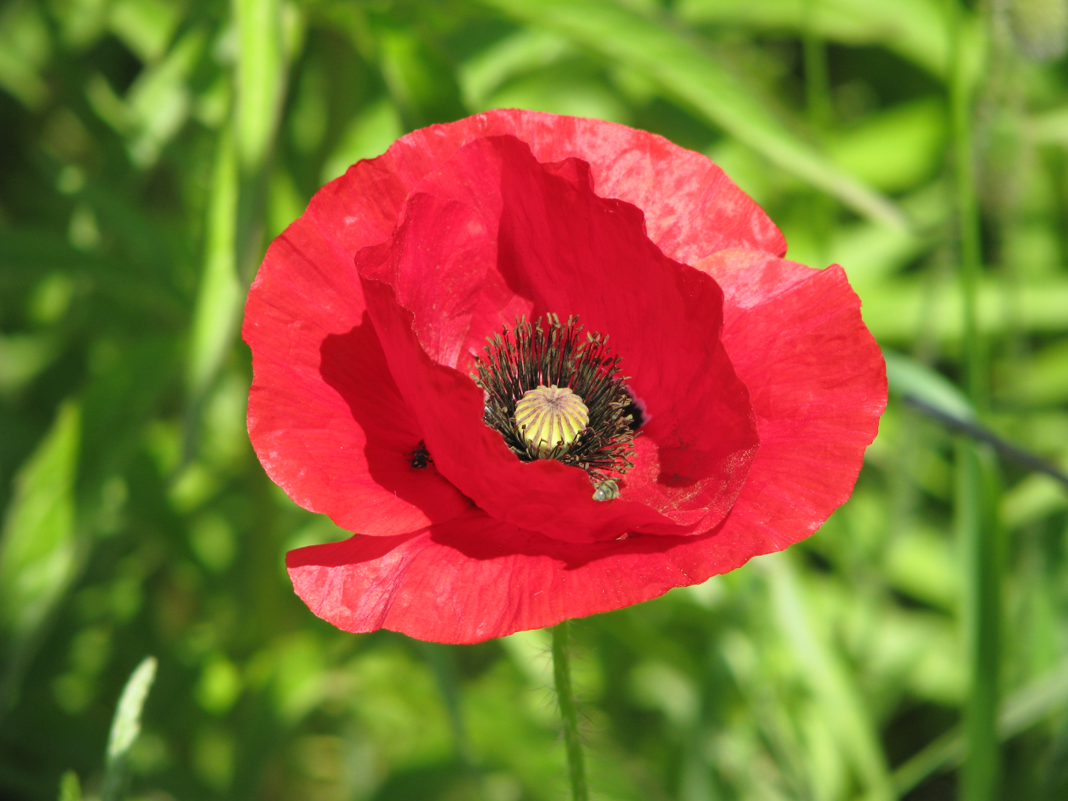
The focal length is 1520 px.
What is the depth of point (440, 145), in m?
0.177
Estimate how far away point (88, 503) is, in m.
0.223
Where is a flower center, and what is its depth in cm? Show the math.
Position in the image: (560, 397)
Opposite edges: (498, 333), (628, 468)
Apparent size = sqrt((628 - 498)**2 + (468 - 333)**2) = 187 px
Real size ~ 2.4 cm
Distance = focal length * real size / apparent size = 1520 * 2.4 / 187 = 19.5 cm
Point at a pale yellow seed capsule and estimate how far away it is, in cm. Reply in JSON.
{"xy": [550, 419], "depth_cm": 18.6}
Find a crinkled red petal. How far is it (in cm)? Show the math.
Position in the image: (582, 580)
Opposite edges: (343, 627), (881, 358)
Apparent size = sqrt((881 - 343)**2 + (627 - 358)**2) = 602 px
Real size ~ 6.5 cm
Distance = focal length * real size / apparent size = 1520 * 6.5 / 602 = 16.4 cm
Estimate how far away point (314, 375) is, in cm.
17.0
